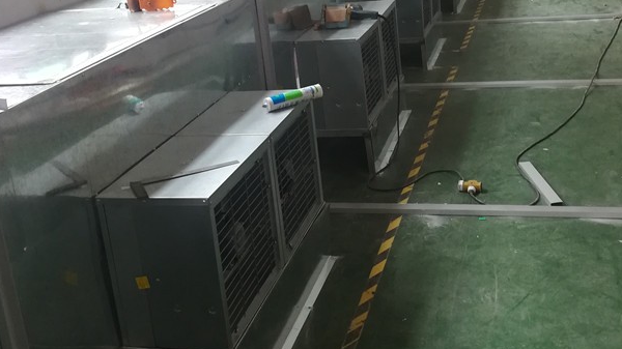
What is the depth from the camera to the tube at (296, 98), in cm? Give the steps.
Opposite edges: (263, 106), (322, 87)
Physical size across the view ≈ 24.3 cm
Size in the image = sqrt((322 - 263)^2 + (106 - 87)^2) = 62 px
Focal length ≈ 780 px
Depth = focal length * physical size / size in the image = 780 * 24.3 / 62 = 305.7 cm
